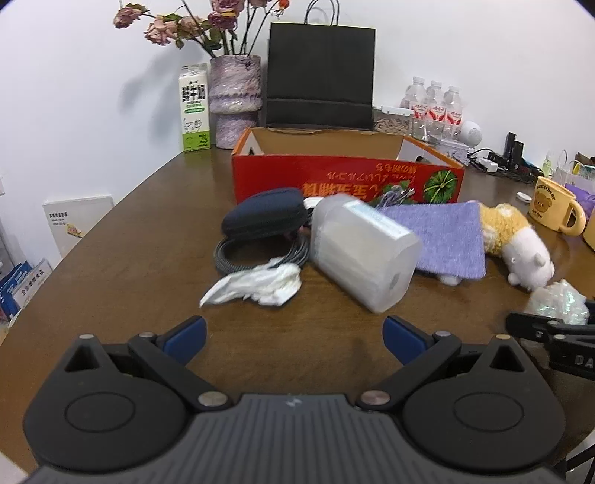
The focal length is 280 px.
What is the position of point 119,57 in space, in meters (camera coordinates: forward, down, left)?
(0.568, -0.590, 0.541)

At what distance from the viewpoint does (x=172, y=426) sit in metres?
0.05

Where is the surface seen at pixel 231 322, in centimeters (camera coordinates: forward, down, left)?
(19.7, 5.4, 4.7)

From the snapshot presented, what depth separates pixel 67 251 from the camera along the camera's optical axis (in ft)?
3.07

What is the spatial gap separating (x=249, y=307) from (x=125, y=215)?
0.880 feet

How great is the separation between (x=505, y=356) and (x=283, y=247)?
0.736 feet

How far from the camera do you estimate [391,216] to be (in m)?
0.30

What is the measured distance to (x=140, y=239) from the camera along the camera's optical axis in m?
0.29

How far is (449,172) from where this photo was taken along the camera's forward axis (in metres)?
0.34

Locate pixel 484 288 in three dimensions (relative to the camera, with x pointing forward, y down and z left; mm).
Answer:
(228, 39, -188)

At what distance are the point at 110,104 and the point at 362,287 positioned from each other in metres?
0.92

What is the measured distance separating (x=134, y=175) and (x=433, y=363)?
3.151ft

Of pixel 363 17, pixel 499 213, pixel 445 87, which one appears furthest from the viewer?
pixel 445 87

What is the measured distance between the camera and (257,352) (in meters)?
0.18

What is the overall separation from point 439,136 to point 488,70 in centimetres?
35.1

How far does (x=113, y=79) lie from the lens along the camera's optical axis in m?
0.61

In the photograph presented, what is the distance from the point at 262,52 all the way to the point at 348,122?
30.7cm

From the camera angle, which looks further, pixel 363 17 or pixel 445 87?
pixel 445 87

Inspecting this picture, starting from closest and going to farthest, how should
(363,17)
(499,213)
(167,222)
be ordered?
(499,213), (167,222), (363,17)

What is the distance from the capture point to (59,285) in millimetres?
216

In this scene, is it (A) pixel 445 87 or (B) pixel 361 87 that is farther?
(A) pixel 445 87

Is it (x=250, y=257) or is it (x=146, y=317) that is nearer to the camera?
(x=146, y=317)

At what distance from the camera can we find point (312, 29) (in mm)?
500
